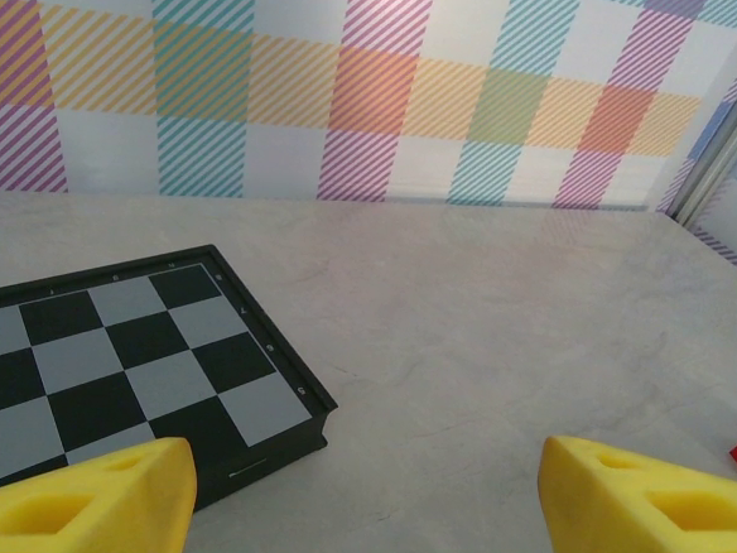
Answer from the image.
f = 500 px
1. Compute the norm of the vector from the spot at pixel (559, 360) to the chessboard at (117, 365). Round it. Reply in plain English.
The spot at pixel (559, 360) and the chessboard at (117, 365) sit about 14 in from each other.
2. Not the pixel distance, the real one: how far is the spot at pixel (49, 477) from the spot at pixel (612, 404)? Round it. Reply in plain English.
Measured in 3D, the distance from the spot at pixel (49, 477) to the spot at pixel (612, 404) is 17 in.
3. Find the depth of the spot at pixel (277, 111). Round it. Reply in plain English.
From where the picture was taken, the spot at pixel (277, 111) is about 20 in away.
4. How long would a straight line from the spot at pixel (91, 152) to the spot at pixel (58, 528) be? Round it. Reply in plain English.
The spot at pixel (58, 528) lies at a distance from the spot at pixel (91, 152) of about 20 in.
